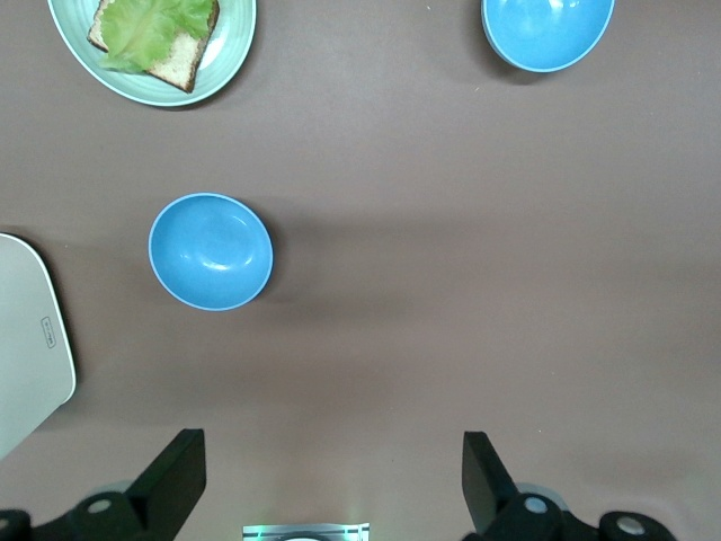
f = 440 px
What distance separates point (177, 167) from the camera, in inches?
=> 19.9
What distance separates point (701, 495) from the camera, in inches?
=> 28.4
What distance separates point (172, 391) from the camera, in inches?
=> 23.4
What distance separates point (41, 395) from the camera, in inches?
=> 19.4
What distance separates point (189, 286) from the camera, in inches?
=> 20.1
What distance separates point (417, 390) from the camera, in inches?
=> 24.4
